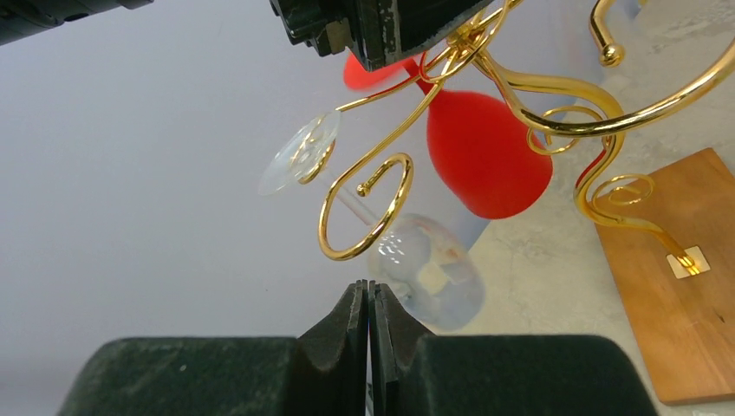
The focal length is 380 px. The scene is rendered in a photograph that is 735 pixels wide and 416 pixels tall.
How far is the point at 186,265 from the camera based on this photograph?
0.461 metres

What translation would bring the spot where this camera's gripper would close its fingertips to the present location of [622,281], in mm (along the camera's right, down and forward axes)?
(237, 38, 205)

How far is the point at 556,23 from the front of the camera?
51.9 cm

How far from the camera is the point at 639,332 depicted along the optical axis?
32.2cm

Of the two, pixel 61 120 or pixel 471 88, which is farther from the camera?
pixel 471 88

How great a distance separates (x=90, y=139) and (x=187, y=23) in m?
0.156

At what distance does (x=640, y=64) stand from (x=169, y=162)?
0.589m

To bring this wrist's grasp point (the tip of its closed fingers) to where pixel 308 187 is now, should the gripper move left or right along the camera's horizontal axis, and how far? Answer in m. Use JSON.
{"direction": "left", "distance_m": 0.082}

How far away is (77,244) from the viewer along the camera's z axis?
1.352 ft

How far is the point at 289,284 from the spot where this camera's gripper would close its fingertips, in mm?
389

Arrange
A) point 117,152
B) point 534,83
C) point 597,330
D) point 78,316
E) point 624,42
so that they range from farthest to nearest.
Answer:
1. point 624,42
2. point 78,316
3. point 117,152
4. point 597,330
5. point 534,83

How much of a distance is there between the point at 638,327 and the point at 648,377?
0.041 meters

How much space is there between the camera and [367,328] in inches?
3.90

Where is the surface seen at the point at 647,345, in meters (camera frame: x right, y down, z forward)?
(0.230, 0.111, 0.314)

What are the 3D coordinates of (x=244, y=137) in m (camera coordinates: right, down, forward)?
(-0.151, -0.088, 0.436)

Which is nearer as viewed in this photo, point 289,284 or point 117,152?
point 117,152

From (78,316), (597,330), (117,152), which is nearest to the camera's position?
(597,330)

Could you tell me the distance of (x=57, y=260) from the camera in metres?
0.410

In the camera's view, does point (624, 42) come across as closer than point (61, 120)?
No

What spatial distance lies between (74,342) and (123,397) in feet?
1.811

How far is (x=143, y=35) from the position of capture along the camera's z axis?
14.77 inches

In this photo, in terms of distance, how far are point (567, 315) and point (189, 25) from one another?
49.8 centimetres

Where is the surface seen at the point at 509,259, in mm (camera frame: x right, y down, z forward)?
(176, 61, 491)

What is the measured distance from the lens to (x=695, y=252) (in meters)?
0.318

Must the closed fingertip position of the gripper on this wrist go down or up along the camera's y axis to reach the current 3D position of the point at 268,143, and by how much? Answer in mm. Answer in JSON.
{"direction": "up", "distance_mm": 109}

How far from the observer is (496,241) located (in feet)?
1.715

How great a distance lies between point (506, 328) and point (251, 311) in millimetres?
329
